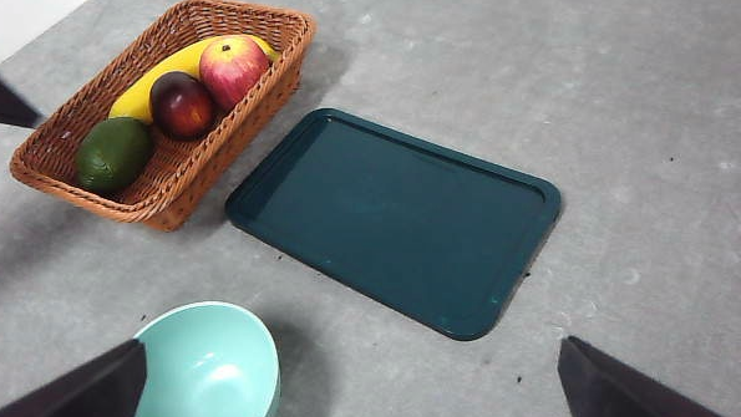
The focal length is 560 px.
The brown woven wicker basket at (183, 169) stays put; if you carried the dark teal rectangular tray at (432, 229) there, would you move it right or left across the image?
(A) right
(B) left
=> B
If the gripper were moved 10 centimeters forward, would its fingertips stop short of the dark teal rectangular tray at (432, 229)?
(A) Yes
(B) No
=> A
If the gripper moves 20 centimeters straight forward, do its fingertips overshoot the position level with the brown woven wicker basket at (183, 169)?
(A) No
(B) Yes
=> A
